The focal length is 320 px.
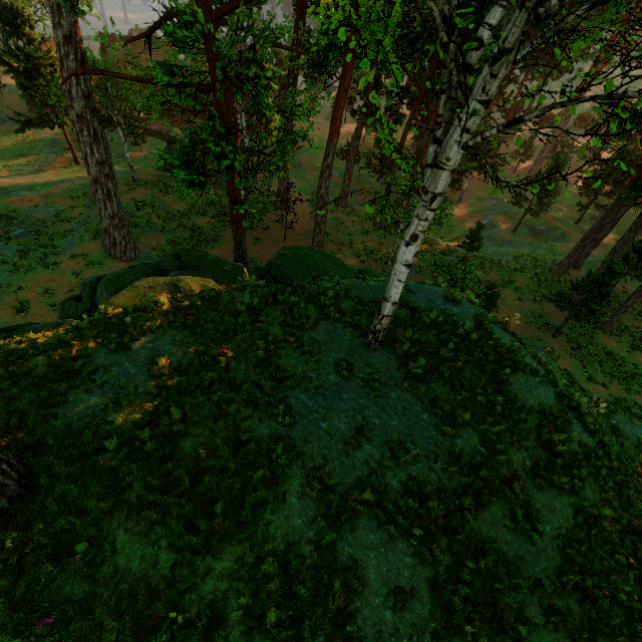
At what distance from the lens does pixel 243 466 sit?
610 centimetres

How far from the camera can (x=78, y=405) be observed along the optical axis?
6520mm

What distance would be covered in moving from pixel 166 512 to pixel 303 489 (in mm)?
2367

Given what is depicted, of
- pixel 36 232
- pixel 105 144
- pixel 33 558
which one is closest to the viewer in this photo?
pixel 33 558

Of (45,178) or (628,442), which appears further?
(45,178)

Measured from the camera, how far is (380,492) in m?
6.46

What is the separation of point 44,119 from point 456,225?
48.2 metres

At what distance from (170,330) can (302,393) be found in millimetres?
3808

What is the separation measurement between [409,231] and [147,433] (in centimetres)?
662

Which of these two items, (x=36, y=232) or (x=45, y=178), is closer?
(x=36, y=232)

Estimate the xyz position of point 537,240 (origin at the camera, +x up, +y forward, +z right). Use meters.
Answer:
(9.50, 37.75, 25.42)

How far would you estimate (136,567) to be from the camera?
16.1 ft

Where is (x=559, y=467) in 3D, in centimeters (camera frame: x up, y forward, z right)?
(-379, 828, 615)

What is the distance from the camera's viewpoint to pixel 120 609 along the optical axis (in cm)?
455

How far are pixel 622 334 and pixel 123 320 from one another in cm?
3136

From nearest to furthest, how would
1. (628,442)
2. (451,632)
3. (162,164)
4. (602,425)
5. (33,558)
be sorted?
(33,558) → (451,632) → (162,164) → (602,425) → (628,442)

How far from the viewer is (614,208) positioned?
23.6 metres

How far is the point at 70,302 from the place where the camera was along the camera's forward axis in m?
11.6

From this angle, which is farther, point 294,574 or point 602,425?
point 602,425

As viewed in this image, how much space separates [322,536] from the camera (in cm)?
577

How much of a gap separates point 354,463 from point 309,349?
2.99 m

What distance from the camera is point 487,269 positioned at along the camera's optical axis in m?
28.8

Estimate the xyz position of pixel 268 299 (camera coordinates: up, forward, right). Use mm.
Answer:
(644, 9578, -1571)
